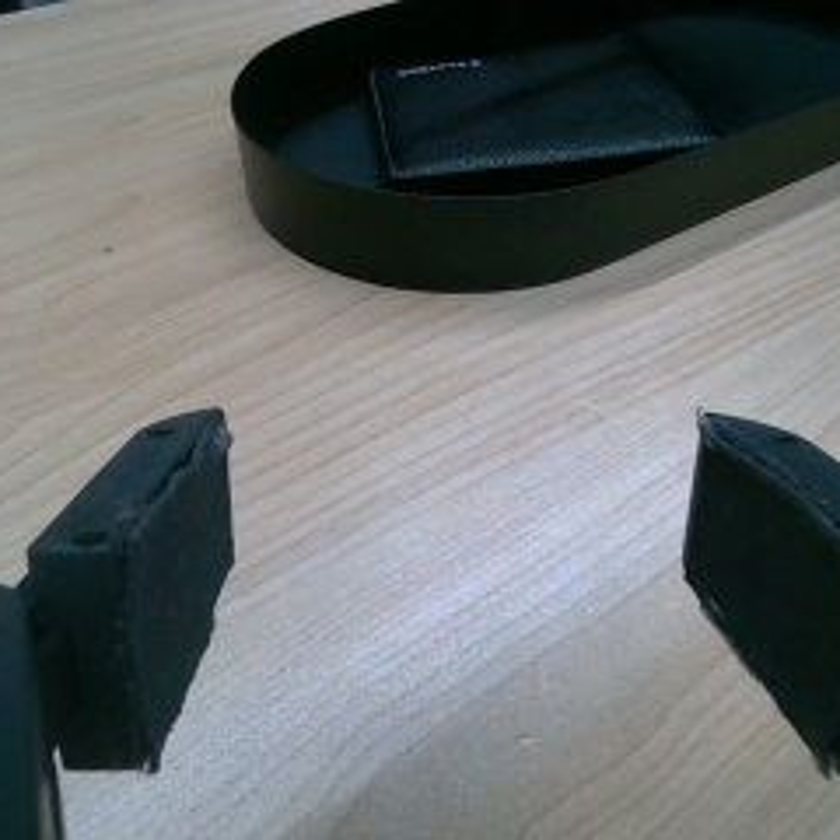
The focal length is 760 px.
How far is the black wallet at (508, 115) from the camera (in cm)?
26.3
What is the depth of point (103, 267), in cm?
23.9
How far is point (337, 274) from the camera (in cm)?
23.2
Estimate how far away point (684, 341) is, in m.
0.206
